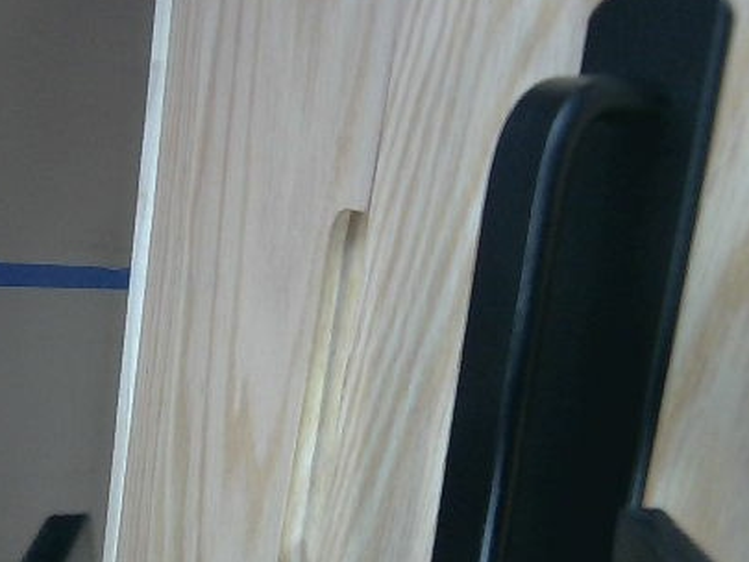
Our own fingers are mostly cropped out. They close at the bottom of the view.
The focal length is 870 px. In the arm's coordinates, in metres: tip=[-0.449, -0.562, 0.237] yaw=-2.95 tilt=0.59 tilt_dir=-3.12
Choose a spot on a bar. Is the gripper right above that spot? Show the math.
Bar: pixel (515, 442)
Where the gripper would land: (8, 282)
Gap right in the picture ~ 0.022 m
Gap up in the picture ~ 0.019 m, ignoring height (the point only appears below the landing spot because of the viewpoint)
Picture right, in the arm's axes = (cos(yaw), sin(yaw)) = (cos(-2.95), sin(-2.95)) = (-0.982, -0.190)
Picture up, in the arm's axes = (-sin(yaw), cos(yaw)) = (0.190, -0.982)
Move = gap right * picture right + gap up * picture up = 0.022 * (-0.982, -0.190) + 0.019 * (0.190, -0.982) = (-0.018, -0.023) m
New position = tip + move = (-0.449, -0.562) + (-0.018, -0.023) = (-0.467, -0.585) m
Distance to move = sqrt((-0.018)**2 + (-0.023)**2) = 0.029 m
Lined up (within 0.02 m)? 0.029 >= 0.02, so no
